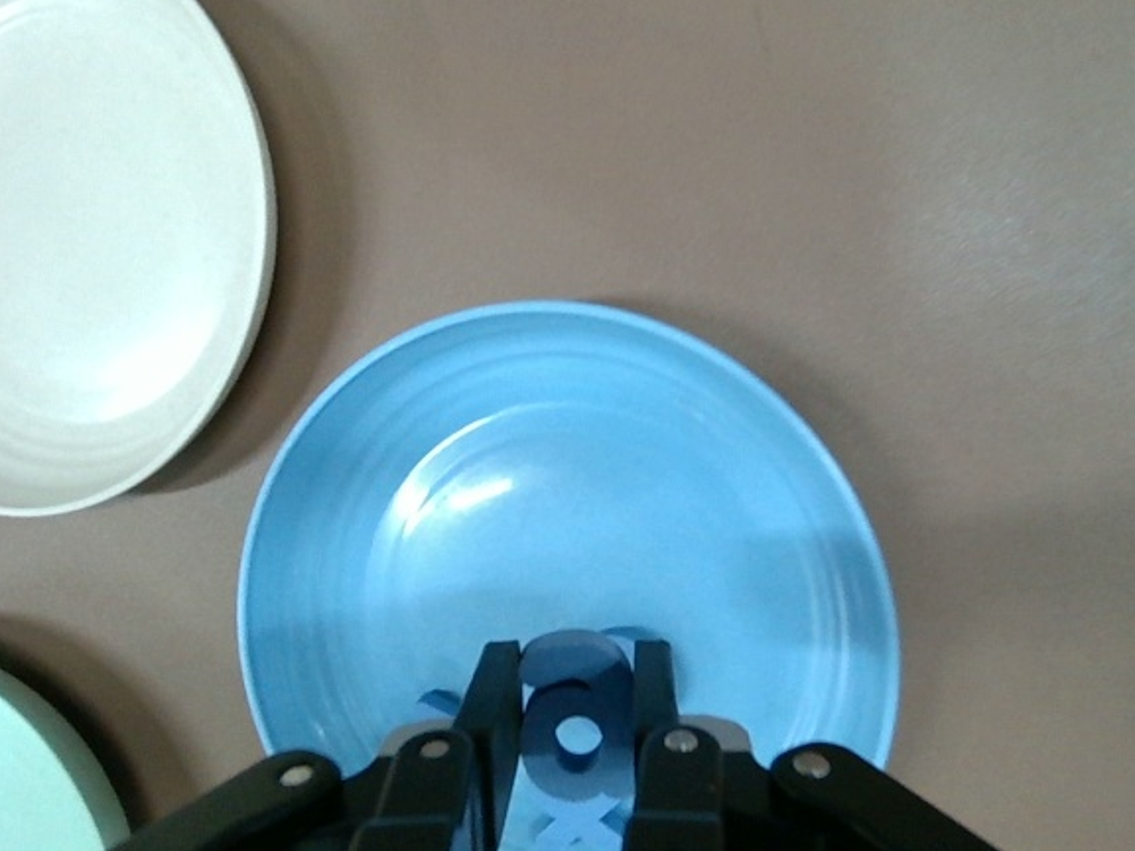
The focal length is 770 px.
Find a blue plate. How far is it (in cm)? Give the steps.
Location: (529, 469)
Edge pixels: (249, 539), (870, 530)
Size in pixels = √((870 − 249)² + (539 − 530)²) = 621 px
Actual size ≈ 18.4 cm
Distance from the camera = focal length × actual size / size in pixels = 770 × 18.4 / 621 = 22.8 cm
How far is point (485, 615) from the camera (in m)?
0.246
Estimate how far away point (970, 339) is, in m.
0.219
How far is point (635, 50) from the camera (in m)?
0.235
